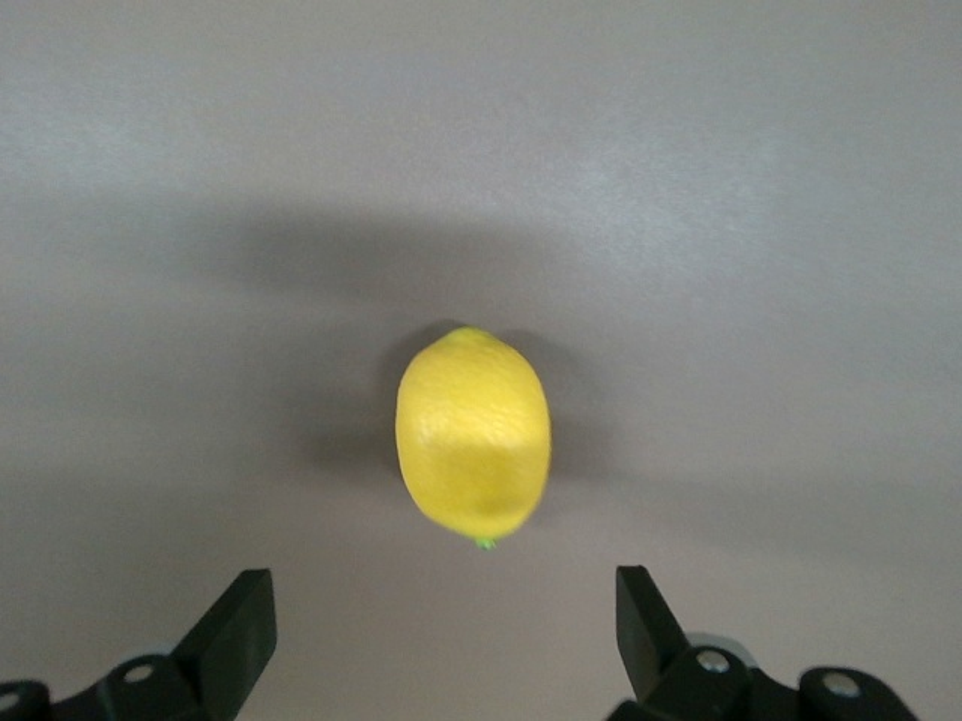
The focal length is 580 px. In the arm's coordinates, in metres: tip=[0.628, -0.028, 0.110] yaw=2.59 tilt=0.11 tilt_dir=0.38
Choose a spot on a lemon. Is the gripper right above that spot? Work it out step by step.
Lemon: at (472, 427)
Where the gripper would land: (464, 491)
Error right in the image ≈ 0.004 m
Error up in the image ≈ 0.025 m
Image right, in the arm's axes = (cos(yaw), sin(yaw)) = (cos(2.59), sin(2.59)) = (-0.852, 0.524)
Image up, in the arm's axes = (-sin(yaw), cos(yaw)) = (-0.524, -0.852)
Move = error right × image right + error up × image up = 0.004 × (-0.852, 0.524) + 0.025 × (-0.524, -0.852) = (-0.017, -0.019) m
Goal = tip + move = (0.628, -0.028) + (-0.017, -0.019) = (0.611, -0.047) m
Distance to move = √((-0.017)² + (-0.019)²) = 0.025 m
Lined up (within 0.02 m)? 0.025 ≥ 0.02, so no
